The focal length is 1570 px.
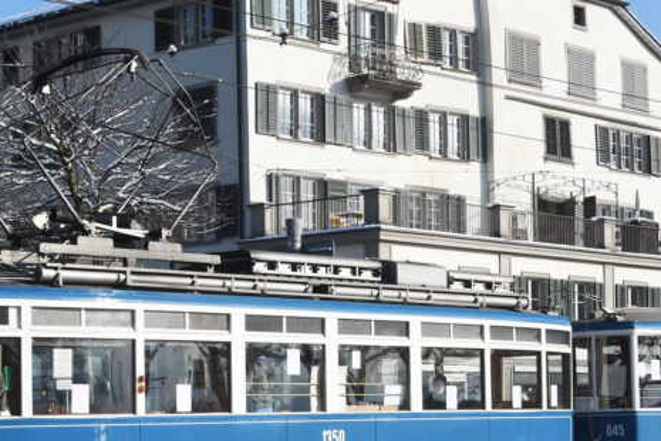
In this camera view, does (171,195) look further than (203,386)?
Yes

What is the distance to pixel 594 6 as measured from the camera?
50.4 m

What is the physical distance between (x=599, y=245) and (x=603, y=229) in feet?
1.53

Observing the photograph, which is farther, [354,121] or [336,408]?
[354,121]

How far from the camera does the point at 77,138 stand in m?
34.2

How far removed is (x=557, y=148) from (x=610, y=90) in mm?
3819

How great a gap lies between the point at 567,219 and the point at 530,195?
8.35 feet

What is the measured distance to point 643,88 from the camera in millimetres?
52361

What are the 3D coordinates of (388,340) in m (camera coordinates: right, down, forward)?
(0.72, 1.49, 19.43)

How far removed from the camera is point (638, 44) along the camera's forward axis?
5246cm

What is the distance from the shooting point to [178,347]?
16990 mm

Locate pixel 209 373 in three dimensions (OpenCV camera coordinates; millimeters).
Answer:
(-1333, 1686, 17316)

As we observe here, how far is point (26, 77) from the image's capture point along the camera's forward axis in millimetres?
39292

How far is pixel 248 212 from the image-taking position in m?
39.6

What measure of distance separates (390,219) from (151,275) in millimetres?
21803

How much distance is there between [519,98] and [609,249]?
5454mm

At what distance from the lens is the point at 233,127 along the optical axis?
4018 cm

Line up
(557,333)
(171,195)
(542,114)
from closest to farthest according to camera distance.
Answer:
(557,333), (171,195), (542,114)

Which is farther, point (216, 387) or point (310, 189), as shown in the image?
point (310, 189)

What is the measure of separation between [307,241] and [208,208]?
8.62 ft

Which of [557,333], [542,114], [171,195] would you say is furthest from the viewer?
[542,114]

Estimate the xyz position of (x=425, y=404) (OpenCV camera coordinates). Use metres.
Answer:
(1.21, 2.34, 19.92)

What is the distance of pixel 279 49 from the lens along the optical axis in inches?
1618
